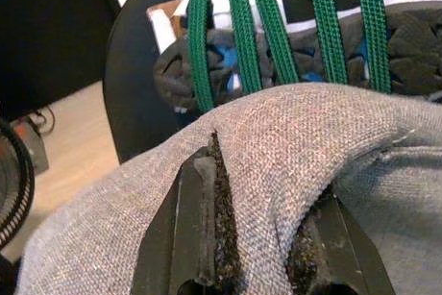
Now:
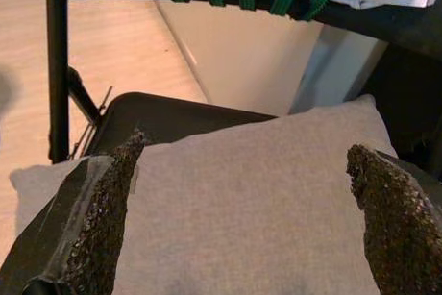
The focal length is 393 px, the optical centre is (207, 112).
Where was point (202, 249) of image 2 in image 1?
out of view
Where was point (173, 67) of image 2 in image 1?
hidden
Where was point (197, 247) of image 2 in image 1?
out of view
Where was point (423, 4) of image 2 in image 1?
out of view
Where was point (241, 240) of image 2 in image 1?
out of view
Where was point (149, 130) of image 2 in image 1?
hidden
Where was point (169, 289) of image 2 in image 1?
out of view
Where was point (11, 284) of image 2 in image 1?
on the gripper
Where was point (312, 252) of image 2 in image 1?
out of view
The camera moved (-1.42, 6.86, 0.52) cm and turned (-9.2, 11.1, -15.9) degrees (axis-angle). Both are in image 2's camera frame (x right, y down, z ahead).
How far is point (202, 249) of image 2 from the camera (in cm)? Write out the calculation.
Match in image 1: out of view, so can't triangulate
Estimated depth ≈ 28.2 cm
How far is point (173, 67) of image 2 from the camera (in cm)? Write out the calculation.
Match in image 1: hidden, so can't triangulate
Estimated depth ≈ 111.0 cm
